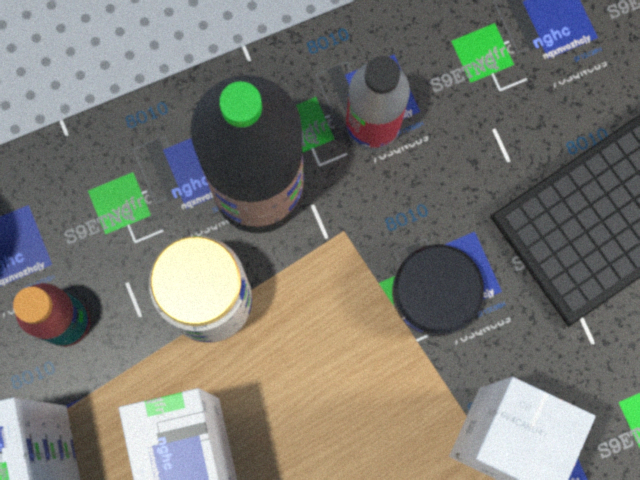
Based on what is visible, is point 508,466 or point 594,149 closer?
point 508,466

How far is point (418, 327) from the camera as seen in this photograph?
1.150 m

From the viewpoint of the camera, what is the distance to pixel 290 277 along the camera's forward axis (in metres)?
1.189

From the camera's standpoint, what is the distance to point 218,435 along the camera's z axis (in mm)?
1052

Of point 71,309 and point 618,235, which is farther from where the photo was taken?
point 618,235

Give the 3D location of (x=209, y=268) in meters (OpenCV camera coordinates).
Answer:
(-0.093, 0.024, 1.041)

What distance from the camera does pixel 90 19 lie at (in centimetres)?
216.5

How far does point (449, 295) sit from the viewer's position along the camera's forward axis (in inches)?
45.36

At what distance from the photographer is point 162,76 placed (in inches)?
84.60

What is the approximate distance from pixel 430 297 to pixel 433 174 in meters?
0.131

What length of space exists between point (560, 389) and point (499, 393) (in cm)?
18.3

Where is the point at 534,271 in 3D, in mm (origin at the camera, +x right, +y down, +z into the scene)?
(205, 30, 1179)

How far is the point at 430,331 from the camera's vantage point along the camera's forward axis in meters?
1.149

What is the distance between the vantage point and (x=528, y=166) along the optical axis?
121.0 cm

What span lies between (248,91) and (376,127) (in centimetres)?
24.5

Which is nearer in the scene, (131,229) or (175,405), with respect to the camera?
(175,405)

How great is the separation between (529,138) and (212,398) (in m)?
0.406

